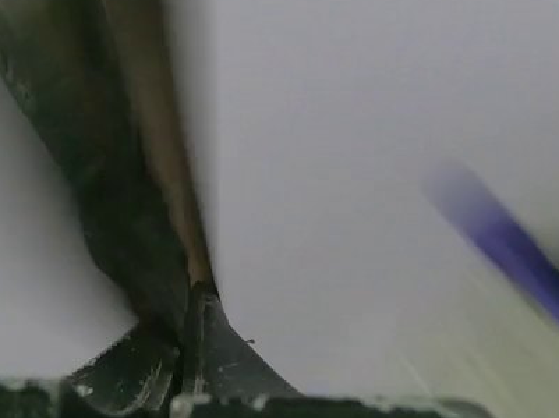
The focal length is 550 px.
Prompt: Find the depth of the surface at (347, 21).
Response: 0.683m

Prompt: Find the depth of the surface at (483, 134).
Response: 0.772m

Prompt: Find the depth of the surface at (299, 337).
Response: 0.701m

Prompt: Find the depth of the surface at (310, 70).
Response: 0.671m

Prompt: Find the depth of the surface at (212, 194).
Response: 0.639m

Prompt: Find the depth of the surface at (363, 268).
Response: 0.727m

